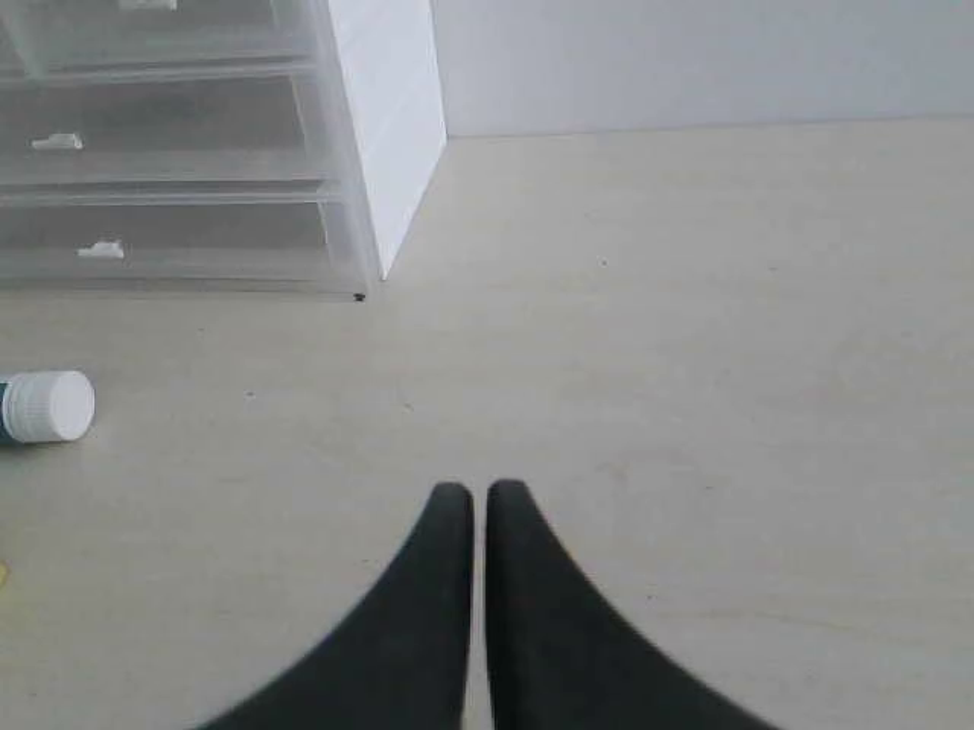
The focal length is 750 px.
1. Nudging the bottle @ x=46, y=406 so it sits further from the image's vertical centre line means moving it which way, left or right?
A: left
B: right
A
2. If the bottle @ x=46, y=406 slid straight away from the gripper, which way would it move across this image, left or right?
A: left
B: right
A
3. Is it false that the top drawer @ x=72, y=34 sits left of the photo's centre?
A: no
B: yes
A
